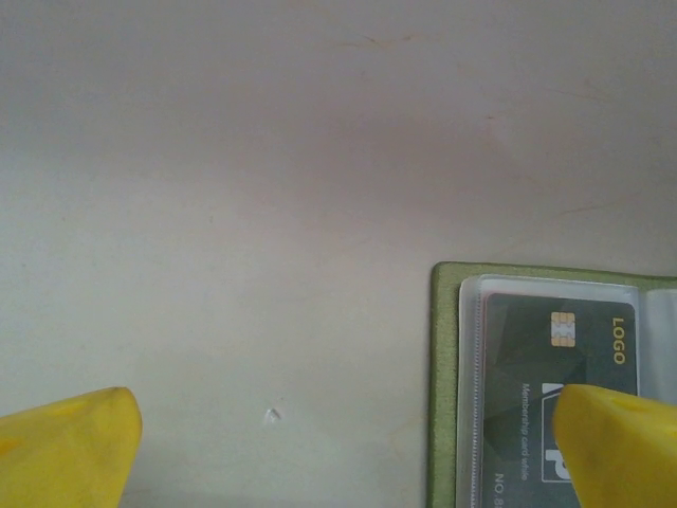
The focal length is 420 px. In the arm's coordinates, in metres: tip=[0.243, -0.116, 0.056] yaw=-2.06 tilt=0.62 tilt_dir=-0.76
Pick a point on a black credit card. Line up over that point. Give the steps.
Black credit card: at (546, 343)
Spot straight below the gripper: (321, 379)
Gap right in the image: about 0.072 m
Gap up in the image: about 0.011 m
Image right, in the arm's axes = (cos(yaw), sin(yaw)) = (cos(-2.06), sin(-2.06)) = (-0.470, -0.883)
Image up, in the arm's axes = (-sin(yaw), cos(yaw)) = (0.883, -0.470)
Move = gap right * image right + gap up * image up = 0.072 * (-0.470, -0.883) + 0.011 * (0.883, -0.470) = (-0.024, -0.069) m
Target = tip + move = (0.243, -0.116) + (-0.024, -0.069) = (0.219, -0.185) m
Length of the move = sqrt((-0.024)^2 + (-0.069)^2) = 0.073 m
Lined up to begin with (within 0.02 m)? 0.073 >= 0.02, so no
